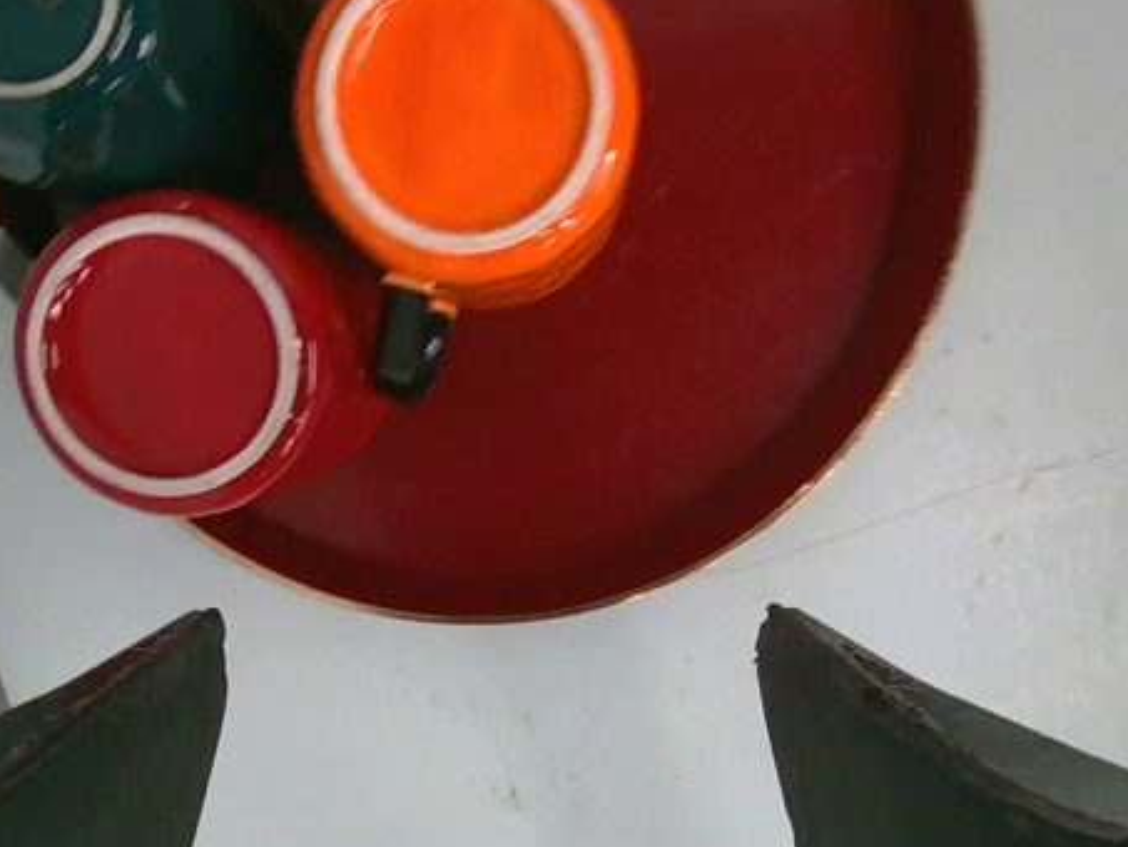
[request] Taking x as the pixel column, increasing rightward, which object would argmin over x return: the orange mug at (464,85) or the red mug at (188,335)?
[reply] The red mug
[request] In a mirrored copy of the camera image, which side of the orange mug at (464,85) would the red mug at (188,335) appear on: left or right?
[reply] Right
